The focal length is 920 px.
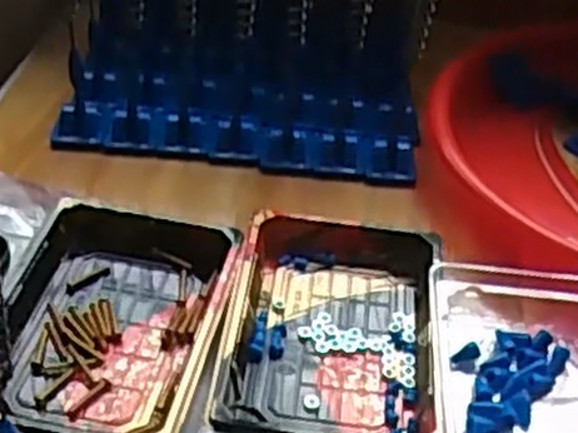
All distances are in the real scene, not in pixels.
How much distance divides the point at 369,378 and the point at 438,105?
0.22 metres

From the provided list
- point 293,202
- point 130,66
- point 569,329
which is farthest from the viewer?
point 130,66

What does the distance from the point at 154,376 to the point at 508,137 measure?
1.081 ft

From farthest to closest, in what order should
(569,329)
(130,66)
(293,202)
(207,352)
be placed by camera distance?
(130,66), (293,202), (569,329), (207,352)

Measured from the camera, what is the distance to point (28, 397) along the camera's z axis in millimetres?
447

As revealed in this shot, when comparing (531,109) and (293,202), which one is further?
(531,109)

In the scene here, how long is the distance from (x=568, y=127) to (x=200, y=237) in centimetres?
29.3

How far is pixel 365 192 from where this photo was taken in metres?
0.61

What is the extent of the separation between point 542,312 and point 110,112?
1.019 feet

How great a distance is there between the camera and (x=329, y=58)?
2.176 ft

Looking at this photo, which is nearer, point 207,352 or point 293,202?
point 207,352

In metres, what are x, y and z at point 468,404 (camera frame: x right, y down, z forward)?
(0.091, 0.096, 0.464)

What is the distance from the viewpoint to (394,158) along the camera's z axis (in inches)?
24.16

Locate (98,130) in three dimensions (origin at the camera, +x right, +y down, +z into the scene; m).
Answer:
(-0.128, -0.057, 0.625)

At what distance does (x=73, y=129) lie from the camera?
624mm

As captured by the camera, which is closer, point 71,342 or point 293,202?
point 71,342

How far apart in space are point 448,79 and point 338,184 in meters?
0.11

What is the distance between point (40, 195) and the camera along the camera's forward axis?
571mm

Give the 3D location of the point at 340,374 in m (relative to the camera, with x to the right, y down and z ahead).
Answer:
(0.027, 0.082, 0.473)

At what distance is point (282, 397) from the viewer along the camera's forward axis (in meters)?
0.46

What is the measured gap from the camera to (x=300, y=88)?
0.67 m

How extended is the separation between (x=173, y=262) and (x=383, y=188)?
0.16m

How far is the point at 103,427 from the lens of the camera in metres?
0.44
